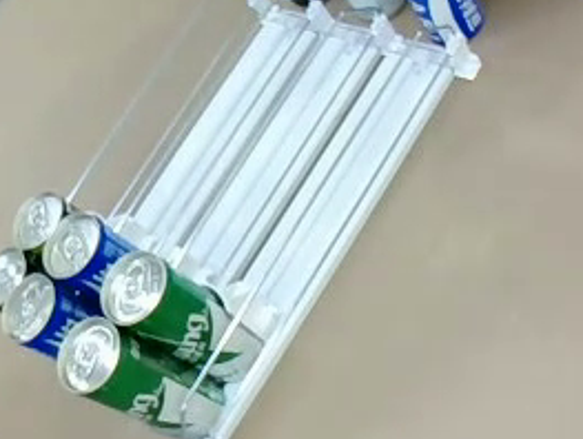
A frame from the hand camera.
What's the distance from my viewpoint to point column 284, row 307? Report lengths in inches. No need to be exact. about 24 in
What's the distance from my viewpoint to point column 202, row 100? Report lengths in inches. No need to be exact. about 30 in
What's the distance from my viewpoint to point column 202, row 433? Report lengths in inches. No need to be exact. about 23 in
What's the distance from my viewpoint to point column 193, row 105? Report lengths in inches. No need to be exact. about 30 in
